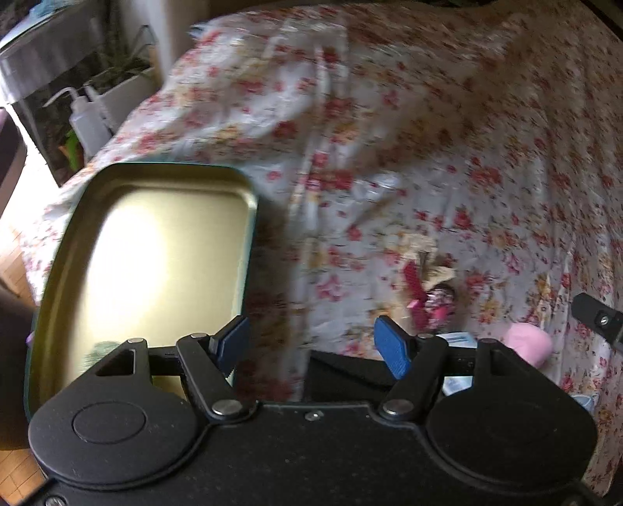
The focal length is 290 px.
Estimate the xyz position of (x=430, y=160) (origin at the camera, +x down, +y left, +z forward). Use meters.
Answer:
(-0.111, -0.138, 0.314)

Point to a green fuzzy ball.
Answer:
(101,348)

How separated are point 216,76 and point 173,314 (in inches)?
9.54

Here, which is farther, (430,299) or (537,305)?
(537,305)

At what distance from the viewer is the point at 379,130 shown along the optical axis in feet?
0.903

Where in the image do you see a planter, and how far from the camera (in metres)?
(124, 90), 0.371 metres

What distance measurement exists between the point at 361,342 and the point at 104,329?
23.9 cm

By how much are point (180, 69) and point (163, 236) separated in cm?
20.7

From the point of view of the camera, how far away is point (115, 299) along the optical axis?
0.224 metres

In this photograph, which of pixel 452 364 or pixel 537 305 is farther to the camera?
pixel 537 305

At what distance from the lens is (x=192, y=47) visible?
0.316 meters

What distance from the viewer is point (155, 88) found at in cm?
41.1

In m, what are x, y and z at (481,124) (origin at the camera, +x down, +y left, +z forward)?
(-0.196, -0.254, 0.357)

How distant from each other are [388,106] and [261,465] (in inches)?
12.07

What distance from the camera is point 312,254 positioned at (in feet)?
0.874

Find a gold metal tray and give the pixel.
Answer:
[249, 217]

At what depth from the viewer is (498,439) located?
42 mm

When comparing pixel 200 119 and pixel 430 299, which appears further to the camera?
pixel 200 119

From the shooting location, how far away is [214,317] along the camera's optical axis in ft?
0.760

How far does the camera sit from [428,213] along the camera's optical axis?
289mm
